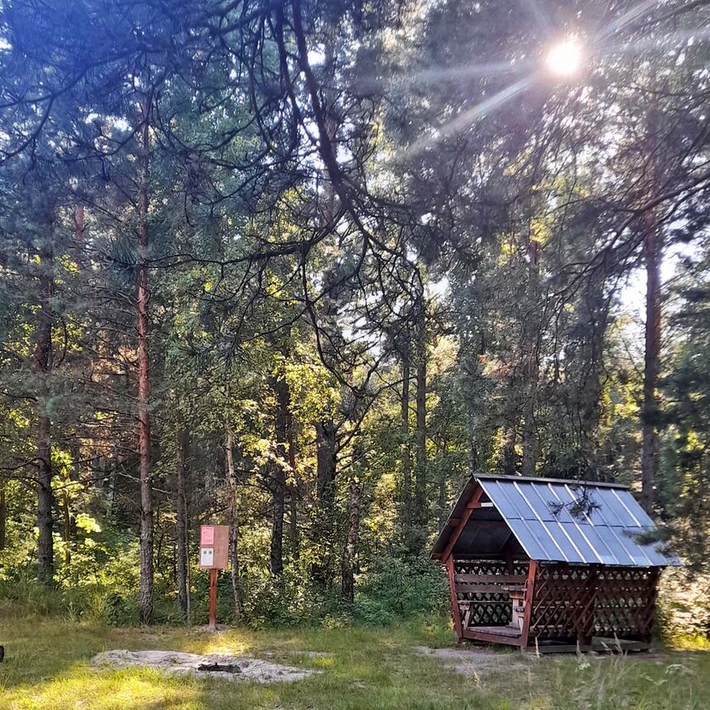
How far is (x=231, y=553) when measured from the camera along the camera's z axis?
43.6 ft

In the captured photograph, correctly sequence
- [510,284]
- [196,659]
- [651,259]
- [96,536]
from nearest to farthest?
[651,259] < [510,284] < [196,659] < [96,536]

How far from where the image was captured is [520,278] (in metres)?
5.77

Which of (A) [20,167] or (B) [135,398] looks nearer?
(A) [20,167]

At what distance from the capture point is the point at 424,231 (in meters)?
3.85

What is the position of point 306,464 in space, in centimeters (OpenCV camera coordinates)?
(-106, 236, 1496)

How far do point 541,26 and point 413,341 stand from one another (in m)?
2.04

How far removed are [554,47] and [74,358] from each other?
14.6 m

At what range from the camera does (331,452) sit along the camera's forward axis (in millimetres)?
16152

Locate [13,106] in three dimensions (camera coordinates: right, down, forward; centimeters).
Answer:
(-165, -119, 332)

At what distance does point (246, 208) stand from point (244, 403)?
8800 mm

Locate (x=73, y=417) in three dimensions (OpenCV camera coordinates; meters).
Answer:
(-5.29, 1.17, 12.83)

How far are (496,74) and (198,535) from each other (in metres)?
14.4

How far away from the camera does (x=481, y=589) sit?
1194cm

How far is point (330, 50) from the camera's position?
380 centimetres

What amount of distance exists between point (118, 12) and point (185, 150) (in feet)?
2.32

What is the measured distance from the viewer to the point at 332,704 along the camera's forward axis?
6.36m

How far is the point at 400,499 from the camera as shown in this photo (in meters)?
20.8

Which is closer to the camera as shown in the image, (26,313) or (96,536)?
(26,313)

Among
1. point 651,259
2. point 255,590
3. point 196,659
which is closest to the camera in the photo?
point 651,259

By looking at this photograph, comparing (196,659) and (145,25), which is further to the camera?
(196,659)

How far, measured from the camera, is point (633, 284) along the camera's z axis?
16.0 feet

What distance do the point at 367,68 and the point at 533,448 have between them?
13.0 m
